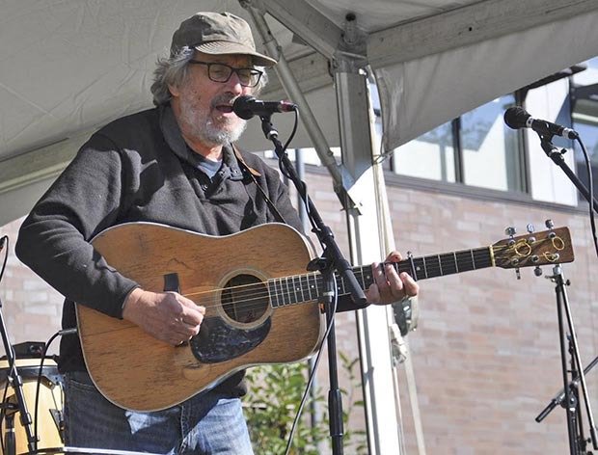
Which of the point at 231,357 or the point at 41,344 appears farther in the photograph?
the point at 41,344

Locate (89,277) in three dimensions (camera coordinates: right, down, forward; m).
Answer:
(-0.63, 0.15, 5.40)

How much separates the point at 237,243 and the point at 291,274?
0.65ft

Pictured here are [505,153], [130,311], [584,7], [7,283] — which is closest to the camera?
[130,311]

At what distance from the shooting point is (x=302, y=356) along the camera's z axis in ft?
18.5

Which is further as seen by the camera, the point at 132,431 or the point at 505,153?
the point at 505,153

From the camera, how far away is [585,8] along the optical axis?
711cm

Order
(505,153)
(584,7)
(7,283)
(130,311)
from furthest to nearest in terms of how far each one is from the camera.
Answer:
1. (505,153)
2. (7,283)
3. (584,7)
4. (130,311)

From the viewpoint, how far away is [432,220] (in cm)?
1840

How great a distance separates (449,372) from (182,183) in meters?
12.6

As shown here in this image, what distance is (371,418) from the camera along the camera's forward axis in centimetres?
734

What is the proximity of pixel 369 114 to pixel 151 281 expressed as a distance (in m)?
2.31

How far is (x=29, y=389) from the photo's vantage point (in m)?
7.74

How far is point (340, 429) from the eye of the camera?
16.5ft

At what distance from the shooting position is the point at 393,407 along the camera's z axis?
7411 millimetres

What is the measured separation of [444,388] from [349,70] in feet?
34.7

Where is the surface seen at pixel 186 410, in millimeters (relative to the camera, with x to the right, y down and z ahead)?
(-344, 559, 5536)

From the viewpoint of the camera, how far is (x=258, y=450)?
43.8 feet

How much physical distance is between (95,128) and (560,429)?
11162 millimetres

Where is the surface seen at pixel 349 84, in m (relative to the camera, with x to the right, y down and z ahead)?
(0.22, -0.61, 7.72)

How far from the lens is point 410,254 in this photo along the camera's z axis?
5.65m

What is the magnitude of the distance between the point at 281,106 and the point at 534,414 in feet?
45.7

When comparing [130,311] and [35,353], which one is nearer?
[130,311]
